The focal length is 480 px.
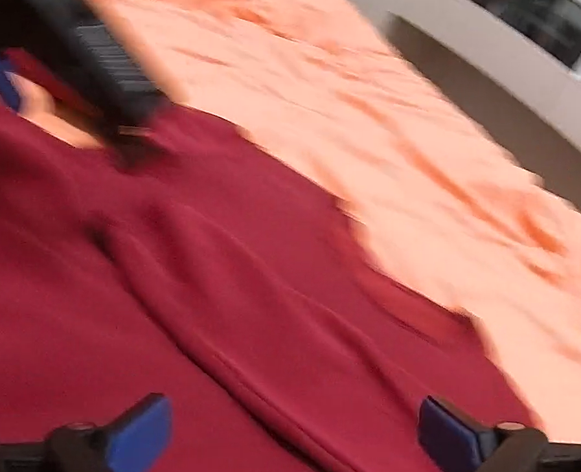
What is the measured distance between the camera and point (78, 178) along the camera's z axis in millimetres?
310

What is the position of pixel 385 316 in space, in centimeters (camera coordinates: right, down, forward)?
(7.4, 6.2, 36.6)

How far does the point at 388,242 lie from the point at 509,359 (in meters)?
0.17

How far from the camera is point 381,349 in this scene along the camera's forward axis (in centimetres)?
32.0

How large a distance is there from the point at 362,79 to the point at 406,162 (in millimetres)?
364

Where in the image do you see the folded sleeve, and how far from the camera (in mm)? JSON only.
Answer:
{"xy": [290, 355], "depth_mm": 269}

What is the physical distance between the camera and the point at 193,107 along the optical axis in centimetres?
51.3

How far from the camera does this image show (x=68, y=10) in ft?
0.56

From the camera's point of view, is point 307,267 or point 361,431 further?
point 307,267

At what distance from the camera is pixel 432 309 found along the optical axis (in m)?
0.42

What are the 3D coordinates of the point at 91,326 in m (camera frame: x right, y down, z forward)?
(-0.092, 0.040, 0.206)

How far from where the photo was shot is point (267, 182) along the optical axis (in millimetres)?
438

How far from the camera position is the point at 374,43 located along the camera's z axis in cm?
121.7

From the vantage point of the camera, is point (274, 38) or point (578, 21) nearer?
point (274, 38)

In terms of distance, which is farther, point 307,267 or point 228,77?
point 228,77

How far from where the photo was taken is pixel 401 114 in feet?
3.12

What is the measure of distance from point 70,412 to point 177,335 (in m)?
0.08
